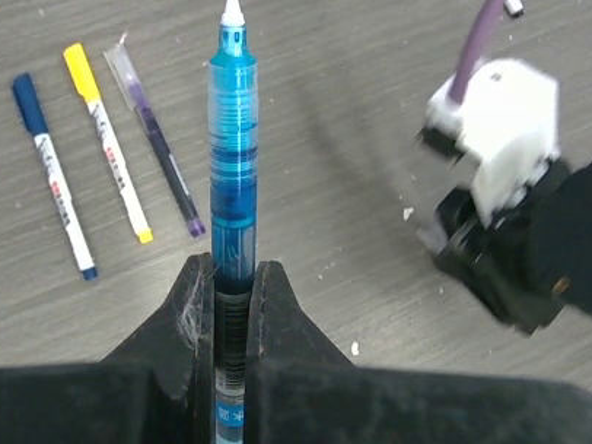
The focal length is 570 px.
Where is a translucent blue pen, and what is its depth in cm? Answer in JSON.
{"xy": [232, 67], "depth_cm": 10.4}
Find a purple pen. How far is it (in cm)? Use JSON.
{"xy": [115, 56], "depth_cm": 38.9}
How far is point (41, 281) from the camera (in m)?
0.372
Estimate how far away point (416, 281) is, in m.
0.421
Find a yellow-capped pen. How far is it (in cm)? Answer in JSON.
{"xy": [78, 63], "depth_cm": 37.7}
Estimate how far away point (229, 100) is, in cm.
10.7
